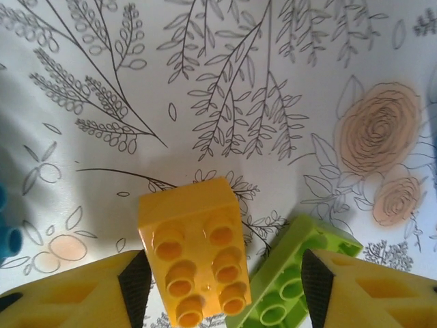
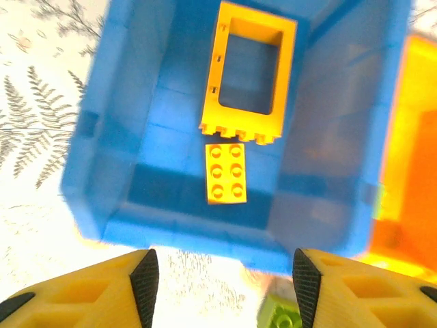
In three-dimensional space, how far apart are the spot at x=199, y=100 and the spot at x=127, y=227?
Roughly 12.1cm.

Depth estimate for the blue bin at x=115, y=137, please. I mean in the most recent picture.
Roughly 14.6cm.

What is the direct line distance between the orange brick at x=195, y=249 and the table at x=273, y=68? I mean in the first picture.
Roughly 6.4cm.

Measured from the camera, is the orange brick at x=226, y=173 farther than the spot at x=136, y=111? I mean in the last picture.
Yep.

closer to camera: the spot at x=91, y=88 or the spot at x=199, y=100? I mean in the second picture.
The spot at x=91, y=88.

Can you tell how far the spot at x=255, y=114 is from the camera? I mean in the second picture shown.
Roughly 20.8cm.

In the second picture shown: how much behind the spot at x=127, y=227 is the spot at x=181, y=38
Roughly 6.0cm.

